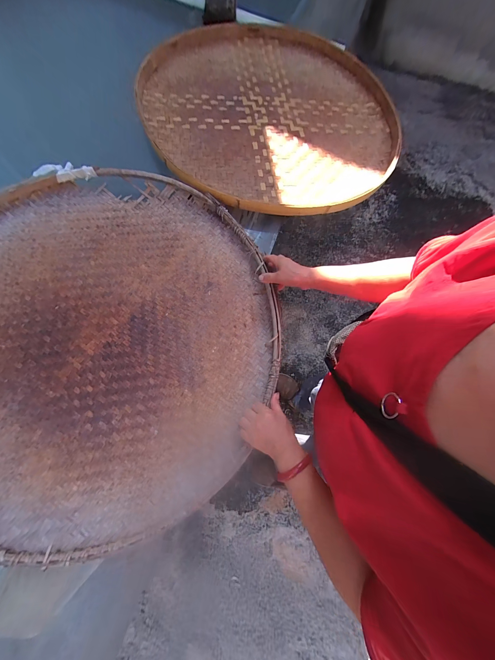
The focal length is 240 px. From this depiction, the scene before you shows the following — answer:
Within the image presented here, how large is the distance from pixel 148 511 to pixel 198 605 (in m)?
0.965

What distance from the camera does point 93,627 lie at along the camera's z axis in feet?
3.149

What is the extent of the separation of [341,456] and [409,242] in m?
1.816

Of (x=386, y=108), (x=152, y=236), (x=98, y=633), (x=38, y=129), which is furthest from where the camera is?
(x=38, y=129)

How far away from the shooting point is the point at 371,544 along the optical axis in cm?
21.3

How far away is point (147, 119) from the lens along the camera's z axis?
0.749 metres

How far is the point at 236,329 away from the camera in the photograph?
59.6cm

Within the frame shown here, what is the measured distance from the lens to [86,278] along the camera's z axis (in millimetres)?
583

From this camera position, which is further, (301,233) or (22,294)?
(301,233)

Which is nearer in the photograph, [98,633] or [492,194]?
[98,633]

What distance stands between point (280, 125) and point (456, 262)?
33.86 inches

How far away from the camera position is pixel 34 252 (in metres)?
0.587

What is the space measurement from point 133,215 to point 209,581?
1.426 m

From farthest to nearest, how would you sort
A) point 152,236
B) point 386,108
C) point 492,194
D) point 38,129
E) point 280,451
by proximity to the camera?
point 492,194
point 38,129
point 386,108
point 152,236
point 280,451

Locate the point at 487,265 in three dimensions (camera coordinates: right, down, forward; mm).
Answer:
(202, -54, 206)

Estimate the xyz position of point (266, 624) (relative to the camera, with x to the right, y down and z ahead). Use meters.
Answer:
(0.077, 1.207, 1.004)

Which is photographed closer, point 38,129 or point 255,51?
point 255,51

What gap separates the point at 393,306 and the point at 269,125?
838mm

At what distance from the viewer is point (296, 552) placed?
1.072m

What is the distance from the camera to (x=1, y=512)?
1.436 feet

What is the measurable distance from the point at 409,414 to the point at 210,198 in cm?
64.8

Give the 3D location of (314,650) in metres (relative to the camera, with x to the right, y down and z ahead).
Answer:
(0.269, 1.288, 0.983)

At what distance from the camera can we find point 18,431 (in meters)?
0.475
